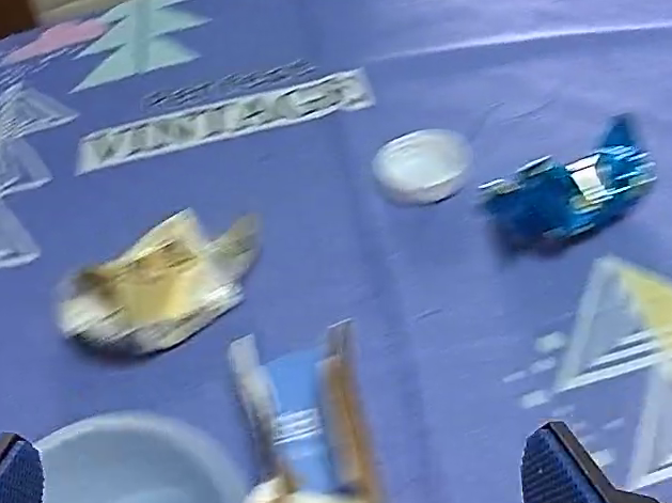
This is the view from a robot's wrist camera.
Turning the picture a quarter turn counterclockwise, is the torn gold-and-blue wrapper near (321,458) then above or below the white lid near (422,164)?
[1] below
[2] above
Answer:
[1]
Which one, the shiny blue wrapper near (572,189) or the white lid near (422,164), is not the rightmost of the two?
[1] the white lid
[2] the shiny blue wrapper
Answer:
[1]
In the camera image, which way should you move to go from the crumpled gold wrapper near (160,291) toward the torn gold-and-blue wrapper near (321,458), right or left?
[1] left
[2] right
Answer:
[2]
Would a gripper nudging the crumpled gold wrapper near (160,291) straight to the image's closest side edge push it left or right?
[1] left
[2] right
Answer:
[1]
